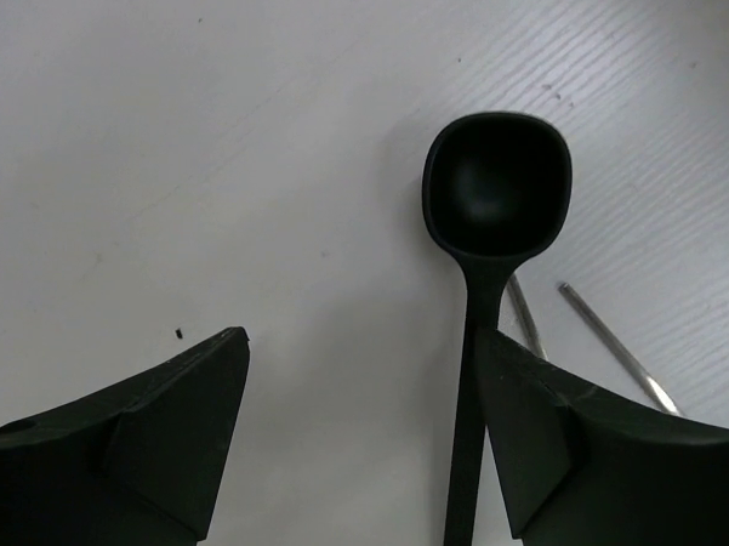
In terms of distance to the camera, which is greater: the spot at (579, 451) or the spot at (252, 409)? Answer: the spot at (252, 409)
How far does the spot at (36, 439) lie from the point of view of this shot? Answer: 6.5 centimetres
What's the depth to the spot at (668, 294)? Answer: 16.5 centimetres
